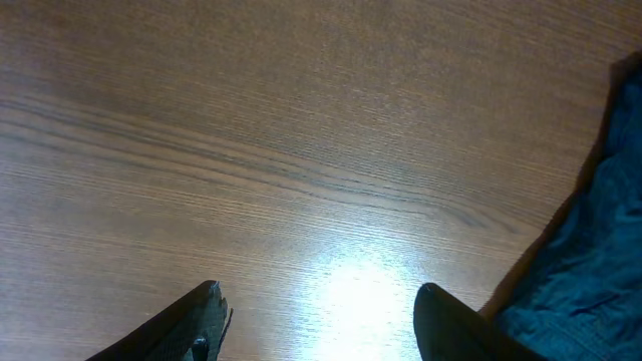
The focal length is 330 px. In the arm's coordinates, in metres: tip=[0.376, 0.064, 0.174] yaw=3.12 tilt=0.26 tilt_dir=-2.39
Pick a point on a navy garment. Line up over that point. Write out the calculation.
Navy garment: at (572, 314)
Going straight down, the gripper lands at: (278, 167)
Offset right in the picture ≈ 0.316 m
Offset up in the picture ≈ -0.171 m
Picture right, in the arm's axes = (cos(yaw), sin(yaw)) = (cos(3.12), sin(3.12)) = (-1.000, 0.022)
Picture up, in the arm's axes = (-sin(yaw), cos(yaw)) = (-0.022, -1.000)
Move = offset right · picture right + offset up · picture up = 0.316 · (-1.000, 0.022) + (-0.171) · (-0.022, -1.000) = (-0.312, 0.178) m
Goal = tip + move = (0.376, 0.064) + (-0.312, 0.178) = (0.064, 0.242) m
Distance to move = √((-0.312)² + 0.178²) = 0.359 m
Lined up to begin with (within 0.02 m)? 0.359 ≥ 0.02, so no
